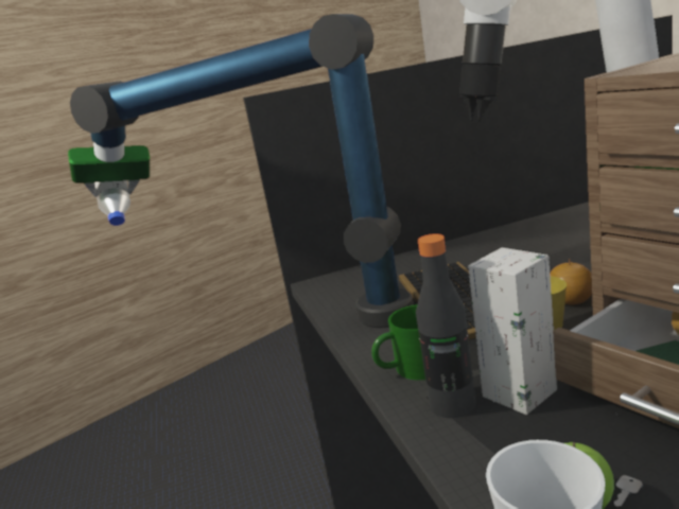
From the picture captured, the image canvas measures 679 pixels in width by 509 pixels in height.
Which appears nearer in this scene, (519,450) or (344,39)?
(519,450)

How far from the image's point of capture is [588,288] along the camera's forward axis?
92.3 centimetres

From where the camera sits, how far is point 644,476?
1.906 feet

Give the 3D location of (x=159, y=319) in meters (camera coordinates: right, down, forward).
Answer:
(-0.868, 0.315, 2.768)

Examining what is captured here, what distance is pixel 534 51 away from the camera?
1311 millimetres

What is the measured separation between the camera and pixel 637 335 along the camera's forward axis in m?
0.797

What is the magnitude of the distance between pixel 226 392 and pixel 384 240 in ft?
6.390

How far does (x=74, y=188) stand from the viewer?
2440 millimetres

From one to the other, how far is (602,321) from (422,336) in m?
0.248

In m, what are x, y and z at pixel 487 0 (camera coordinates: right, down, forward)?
(0.264, -0.454, 1.025)

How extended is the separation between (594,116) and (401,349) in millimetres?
396

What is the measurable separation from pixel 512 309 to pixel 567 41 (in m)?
0.925

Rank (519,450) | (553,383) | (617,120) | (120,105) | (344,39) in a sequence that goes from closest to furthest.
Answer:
1. (519,450)
2. (617,120)
3. (553,383)
4. (344,39)
5. (120,105)

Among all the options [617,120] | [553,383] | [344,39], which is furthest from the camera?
[344,39]

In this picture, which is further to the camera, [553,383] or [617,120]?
[553,383]

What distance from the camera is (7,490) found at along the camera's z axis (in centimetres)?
225.7

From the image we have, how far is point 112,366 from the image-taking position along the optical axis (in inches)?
104.41

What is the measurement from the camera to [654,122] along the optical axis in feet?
2.091

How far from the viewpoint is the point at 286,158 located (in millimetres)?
1205

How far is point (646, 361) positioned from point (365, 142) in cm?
50.7

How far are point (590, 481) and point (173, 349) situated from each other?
2.589 m

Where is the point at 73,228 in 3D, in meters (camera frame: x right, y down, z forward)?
(-1.140, -0.111, 2.460)
